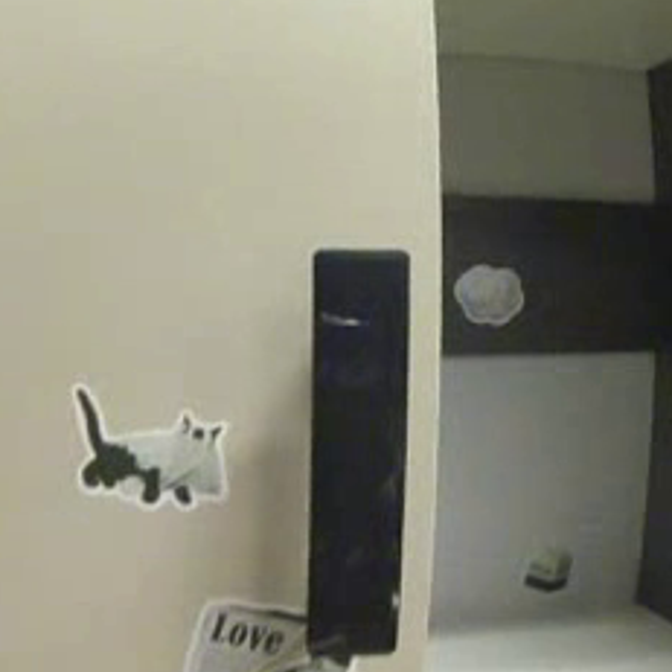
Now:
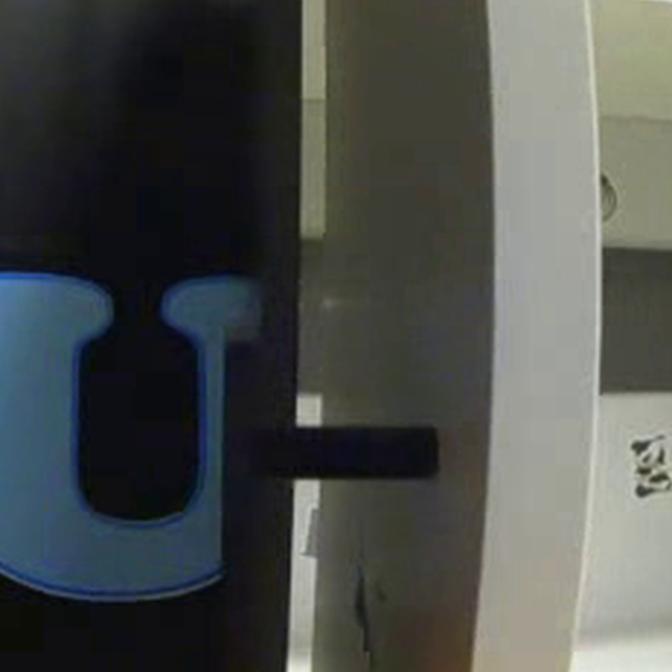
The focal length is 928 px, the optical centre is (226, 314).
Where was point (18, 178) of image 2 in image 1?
out of view
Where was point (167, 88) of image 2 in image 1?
out of view
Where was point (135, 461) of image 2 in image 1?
out of view
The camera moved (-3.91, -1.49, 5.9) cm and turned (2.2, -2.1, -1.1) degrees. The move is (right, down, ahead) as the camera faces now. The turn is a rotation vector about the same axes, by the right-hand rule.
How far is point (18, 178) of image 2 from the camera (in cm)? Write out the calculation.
Same point in image 1: out of view, so can't triangulate
Estimated depth ≈ 69.0 cm
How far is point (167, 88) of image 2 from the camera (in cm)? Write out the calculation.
Same point in image 1: out of view, so can't triangulate
Estimated depth ≈ 70.4 cm
